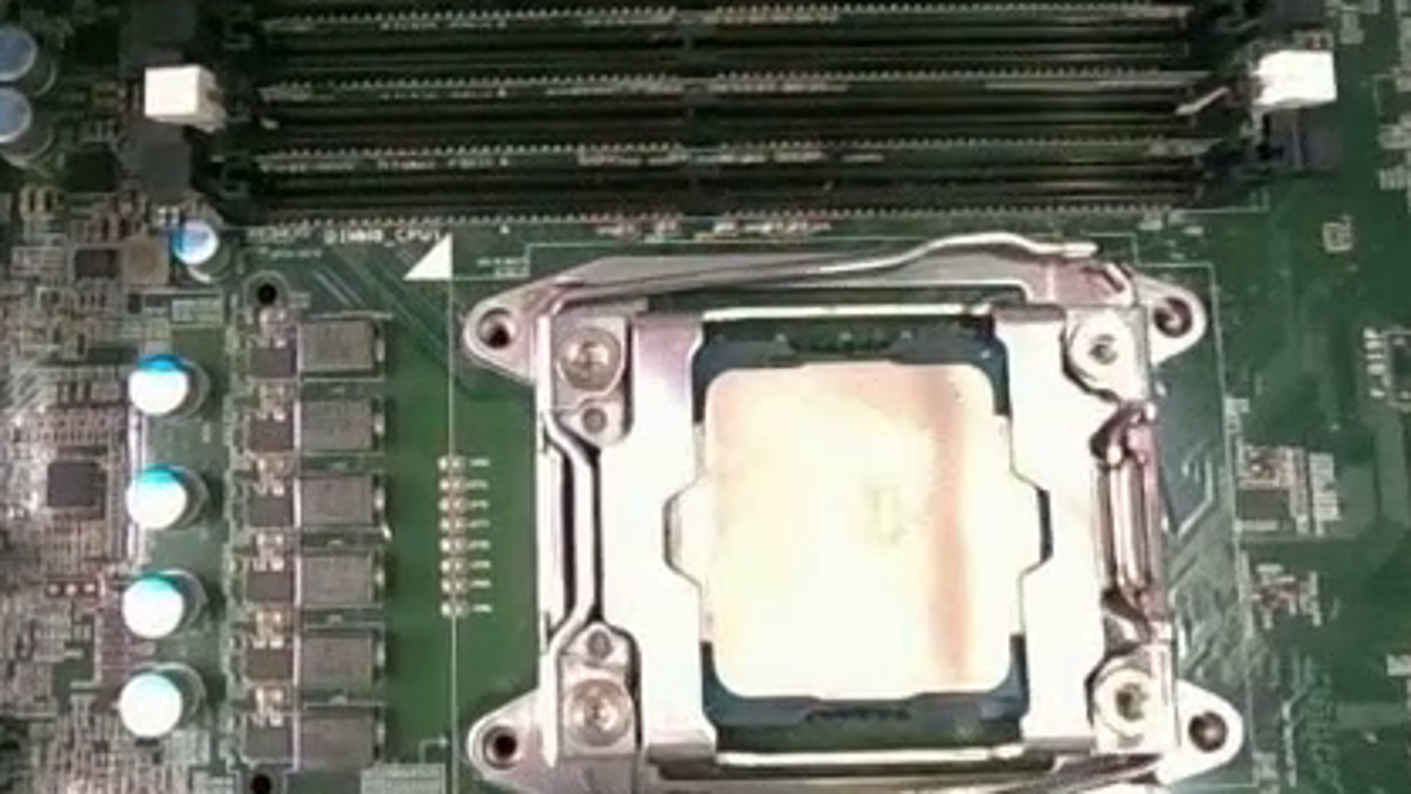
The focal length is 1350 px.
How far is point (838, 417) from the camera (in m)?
0.18
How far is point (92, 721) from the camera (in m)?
0.18
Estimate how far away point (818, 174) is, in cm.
18.7
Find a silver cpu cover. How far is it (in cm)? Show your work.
Pixel: (889, 532)
Endpoints: (543, 547), (1160, 512)
Apparent size = √((1160 - 543)² + (547 - 512)²) = 618 px
Physical size ≈ 8.2 cm
Depth = focal length · physical size / apparent size = 1350 · 8.2 / 618 = 17.9 cm
